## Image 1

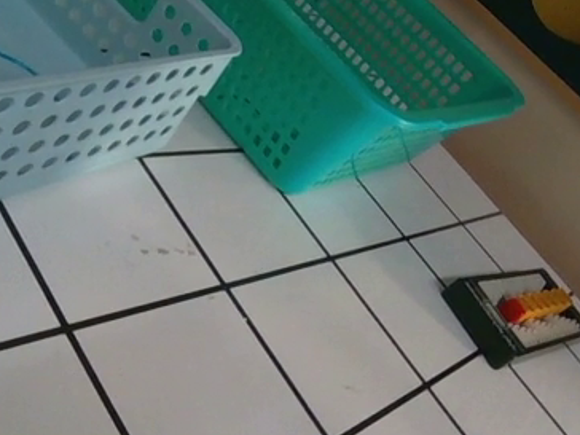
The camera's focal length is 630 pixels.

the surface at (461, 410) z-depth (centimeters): 39
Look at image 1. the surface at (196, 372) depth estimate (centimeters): 29
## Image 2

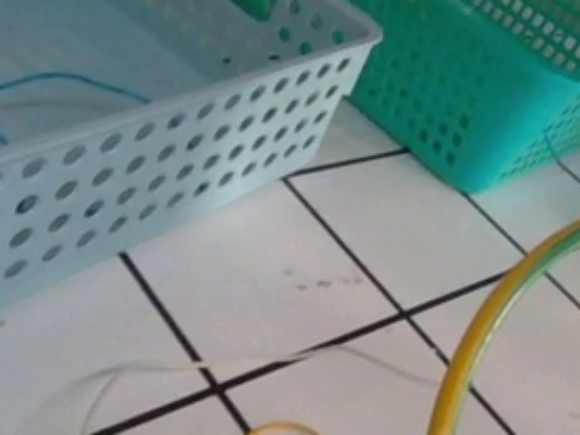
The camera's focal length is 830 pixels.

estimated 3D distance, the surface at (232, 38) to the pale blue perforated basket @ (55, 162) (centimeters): 19
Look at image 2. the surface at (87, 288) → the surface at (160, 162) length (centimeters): 6
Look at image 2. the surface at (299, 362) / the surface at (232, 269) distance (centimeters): 5
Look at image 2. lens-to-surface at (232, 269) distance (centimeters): 36
